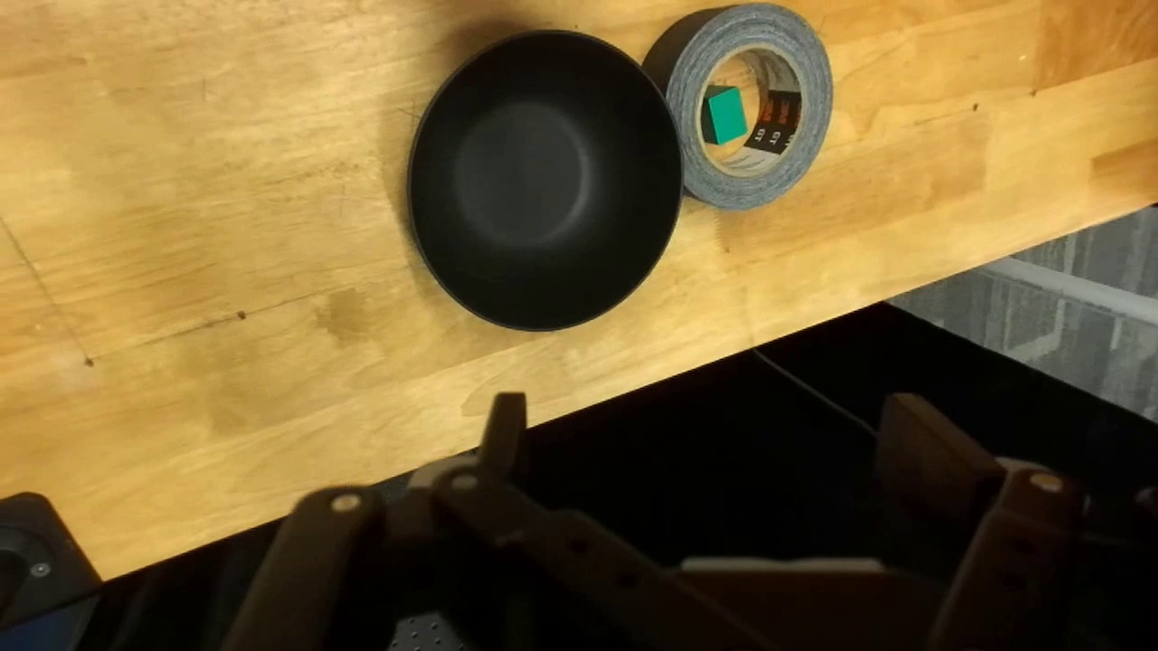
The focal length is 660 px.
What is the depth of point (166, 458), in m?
0.425
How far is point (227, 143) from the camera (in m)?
0.375
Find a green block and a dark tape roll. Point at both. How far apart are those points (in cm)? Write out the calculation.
Green block: at (726, 116), depth: about 44.1 cm
Dark tape roll: at (809, 100), depth: about 44.2 cm
Gap in the image plane: about 5.6 cm
Depth gap = 44.2 - 44.1 = 0.1 cm
Total distance = sqrt(gap in the image plane^2 + depth gap^2) = sqrt(5.6^2 + 0.1^2) = 5.6 cm
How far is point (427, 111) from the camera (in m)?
0.340
